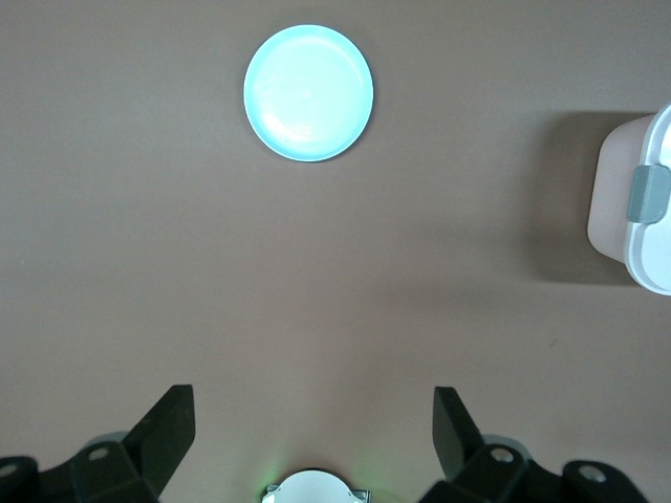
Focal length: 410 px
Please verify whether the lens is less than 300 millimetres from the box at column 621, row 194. No.
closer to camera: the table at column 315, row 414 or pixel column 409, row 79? Pixel column 409, row 79.
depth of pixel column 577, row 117 589 millimetres.
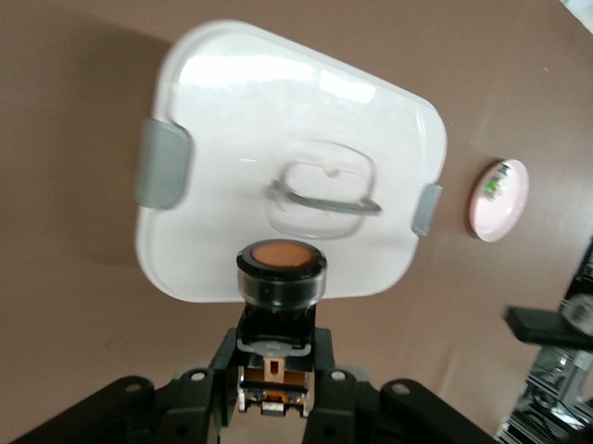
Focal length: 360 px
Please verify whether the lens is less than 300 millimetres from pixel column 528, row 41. No.
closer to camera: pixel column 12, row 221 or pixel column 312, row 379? Pixel column 312, row 379.
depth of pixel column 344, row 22 476 millimetres.
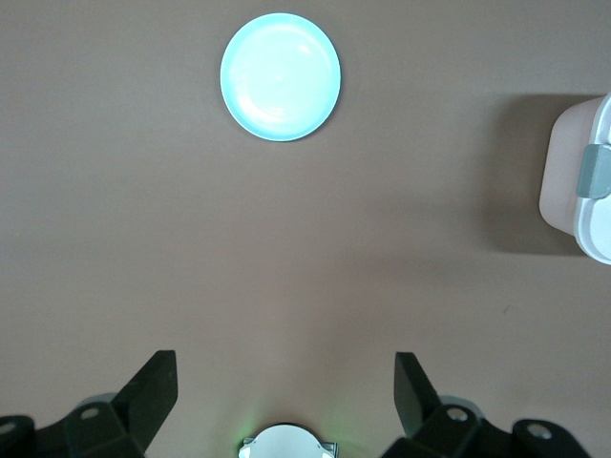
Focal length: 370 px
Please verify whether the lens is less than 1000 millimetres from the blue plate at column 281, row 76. Yes.
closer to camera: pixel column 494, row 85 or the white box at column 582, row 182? The white box at column 582, row 182.
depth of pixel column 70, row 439 94 millimetres.
